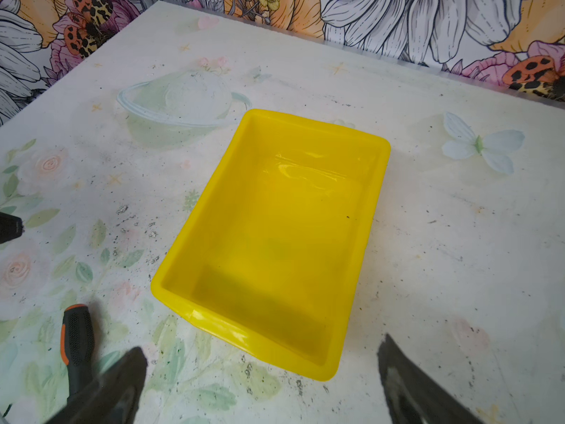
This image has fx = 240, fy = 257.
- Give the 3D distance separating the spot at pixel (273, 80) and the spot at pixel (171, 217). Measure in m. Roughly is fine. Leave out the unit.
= 0.30
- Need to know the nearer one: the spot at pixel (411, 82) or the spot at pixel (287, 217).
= spot at pixel (287, 217)
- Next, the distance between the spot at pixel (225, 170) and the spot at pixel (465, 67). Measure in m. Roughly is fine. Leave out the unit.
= 0.46
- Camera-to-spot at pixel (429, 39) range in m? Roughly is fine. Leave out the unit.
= 0.44
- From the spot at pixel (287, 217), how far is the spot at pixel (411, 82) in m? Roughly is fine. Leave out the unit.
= 0.32
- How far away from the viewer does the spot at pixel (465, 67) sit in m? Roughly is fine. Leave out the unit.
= 0.45
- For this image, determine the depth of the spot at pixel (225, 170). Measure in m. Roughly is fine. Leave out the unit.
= 0.27
